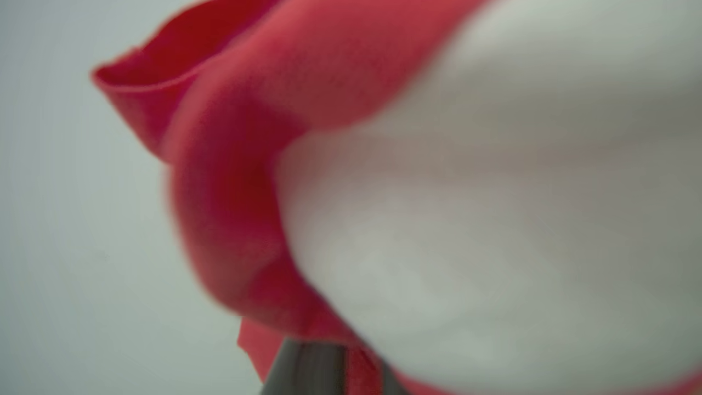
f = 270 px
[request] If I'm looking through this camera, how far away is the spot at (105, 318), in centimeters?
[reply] 27.7
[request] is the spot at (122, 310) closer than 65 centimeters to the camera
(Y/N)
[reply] Y
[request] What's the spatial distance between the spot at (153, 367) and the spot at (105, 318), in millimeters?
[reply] 86
